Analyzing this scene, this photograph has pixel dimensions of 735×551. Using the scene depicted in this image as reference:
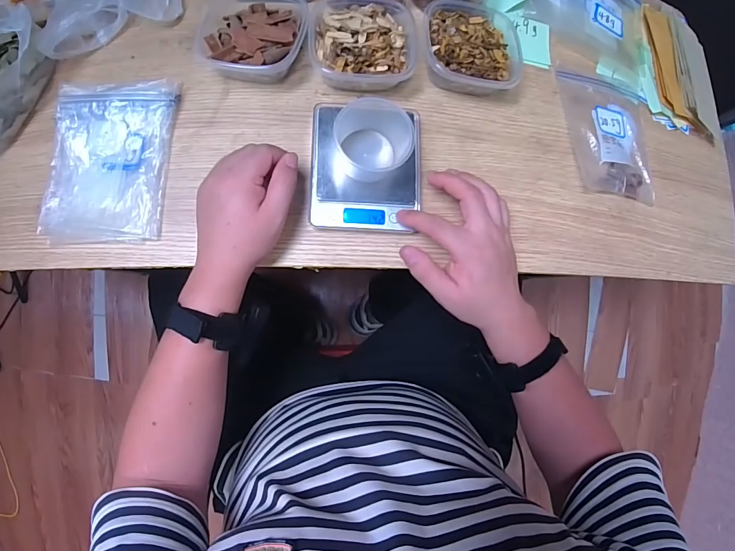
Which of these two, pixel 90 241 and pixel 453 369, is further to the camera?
pixel 453 369

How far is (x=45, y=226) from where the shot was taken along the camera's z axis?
37.7 centimetres

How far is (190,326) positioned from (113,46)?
0.37m

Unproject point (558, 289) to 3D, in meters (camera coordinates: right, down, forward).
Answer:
(0.584, 0.037, 1.203)

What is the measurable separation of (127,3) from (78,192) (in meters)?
0.24

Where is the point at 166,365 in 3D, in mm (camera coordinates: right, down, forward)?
(-177, 79, 340)

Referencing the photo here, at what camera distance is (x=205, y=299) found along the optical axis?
35.3cm

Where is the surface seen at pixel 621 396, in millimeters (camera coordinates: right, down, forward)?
(881, 392, 1221)

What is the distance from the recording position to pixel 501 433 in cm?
55.6

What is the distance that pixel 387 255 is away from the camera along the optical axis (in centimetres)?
42.7

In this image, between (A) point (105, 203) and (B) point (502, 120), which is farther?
(B) point (502, 120)

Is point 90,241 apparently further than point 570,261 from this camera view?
No

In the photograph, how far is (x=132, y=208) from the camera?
0.39 meters

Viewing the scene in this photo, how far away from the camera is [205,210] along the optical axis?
0.36m

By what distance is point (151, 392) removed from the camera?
33.2 cm

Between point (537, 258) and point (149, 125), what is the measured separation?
443 mm

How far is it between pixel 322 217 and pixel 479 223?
0.15m

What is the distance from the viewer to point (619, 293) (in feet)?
3.96

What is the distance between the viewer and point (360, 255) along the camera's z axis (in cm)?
42.2

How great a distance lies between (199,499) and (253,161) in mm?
317

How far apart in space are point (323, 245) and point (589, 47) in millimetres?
453
